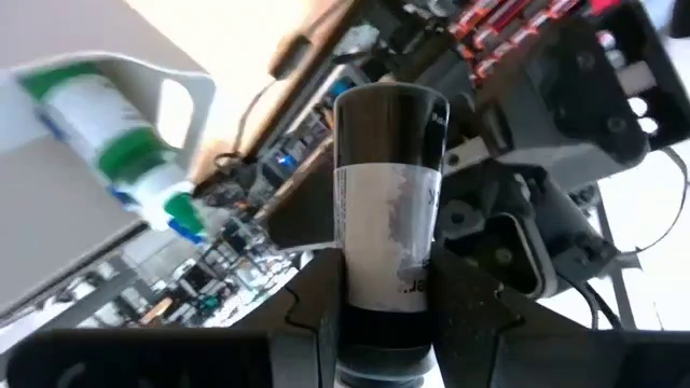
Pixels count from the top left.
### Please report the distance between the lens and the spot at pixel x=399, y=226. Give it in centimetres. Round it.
Maybe 8 centimetres.

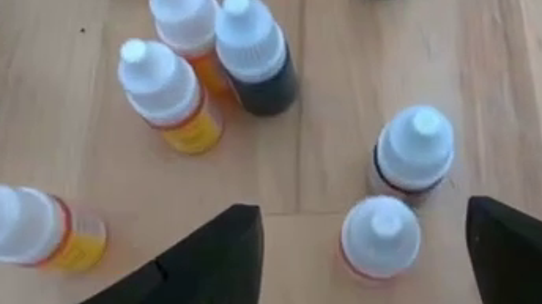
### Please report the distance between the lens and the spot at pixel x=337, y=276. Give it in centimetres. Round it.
Maybe 14 centimetres.

